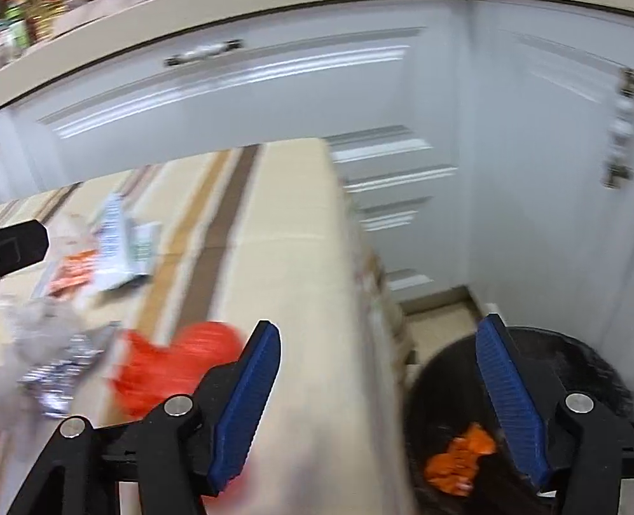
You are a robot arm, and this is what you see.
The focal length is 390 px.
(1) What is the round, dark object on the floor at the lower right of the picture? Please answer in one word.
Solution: Bin
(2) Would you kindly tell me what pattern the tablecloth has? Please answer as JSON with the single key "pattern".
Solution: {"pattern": "stripes"}
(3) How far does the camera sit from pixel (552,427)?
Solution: 6.5 cm
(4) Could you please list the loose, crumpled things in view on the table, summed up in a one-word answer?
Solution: Wrappers
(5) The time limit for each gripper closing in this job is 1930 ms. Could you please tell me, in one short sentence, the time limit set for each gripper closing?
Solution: The time limit for each gripper closing is 1930 ms.
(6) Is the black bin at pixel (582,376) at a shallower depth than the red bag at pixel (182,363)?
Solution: No
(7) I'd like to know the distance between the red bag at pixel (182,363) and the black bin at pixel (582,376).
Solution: 46.4 cm
